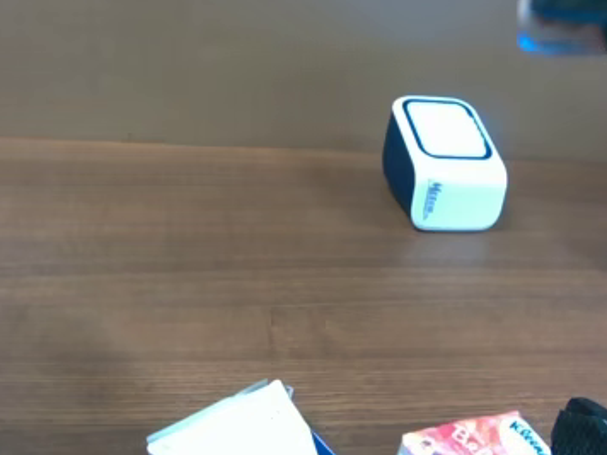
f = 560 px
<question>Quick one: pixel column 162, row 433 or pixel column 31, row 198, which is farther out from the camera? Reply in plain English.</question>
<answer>pixel column 31, row 198</answer>
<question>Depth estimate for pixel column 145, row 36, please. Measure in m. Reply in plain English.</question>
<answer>0.546m from the camera.</answer>
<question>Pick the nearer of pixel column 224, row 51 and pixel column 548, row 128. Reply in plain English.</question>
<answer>Going with pixel column 224, row 51.</answer>
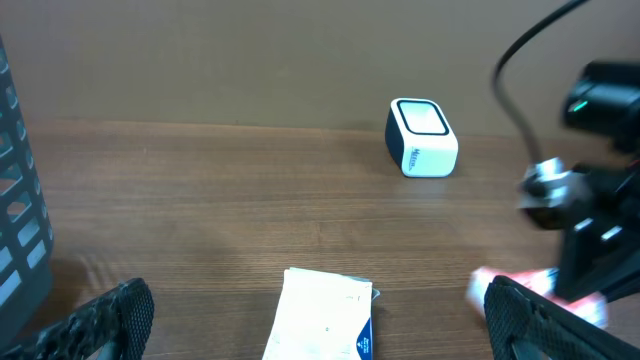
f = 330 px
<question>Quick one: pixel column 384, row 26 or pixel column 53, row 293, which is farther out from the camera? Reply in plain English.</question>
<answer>pixel column 384, row 26</answer>
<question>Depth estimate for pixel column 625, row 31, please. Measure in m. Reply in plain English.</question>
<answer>0.591m from the camera.</answer>
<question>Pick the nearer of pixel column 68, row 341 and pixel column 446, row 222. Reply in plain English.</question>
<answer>Going with pixel column 68, row 341.</answer>
